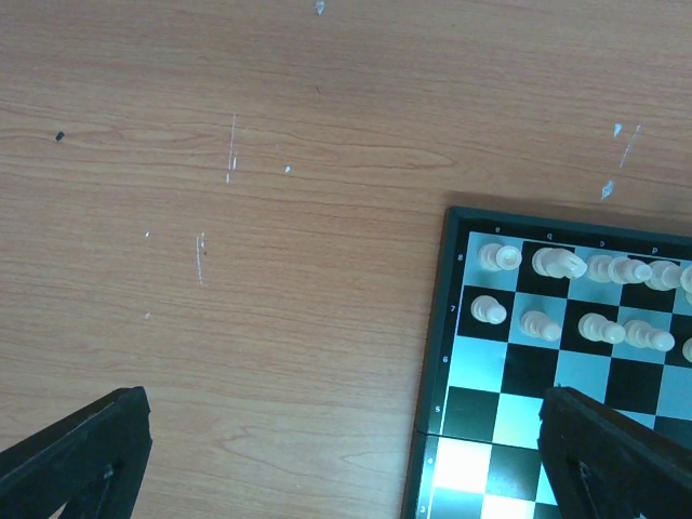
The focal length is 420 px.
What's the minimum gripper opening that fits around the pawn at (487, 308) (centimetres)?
The pawn at (487, 308) measures 1.5 cm across.
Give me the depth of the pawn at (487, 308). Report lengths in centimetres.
Seen from the camera, the pawn at (487, 308) lies at a depth of 24.3 cm.
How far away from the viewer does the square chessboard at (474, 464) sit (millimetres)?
The distance between the lens and the square chessboard at (474, 464) is 260 mm.
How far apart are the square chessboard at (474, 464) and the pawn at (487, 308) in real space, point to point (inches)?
The distance of the square chessboard at (474, 464) from the pawn at (487, 308) is about 3.9 in.
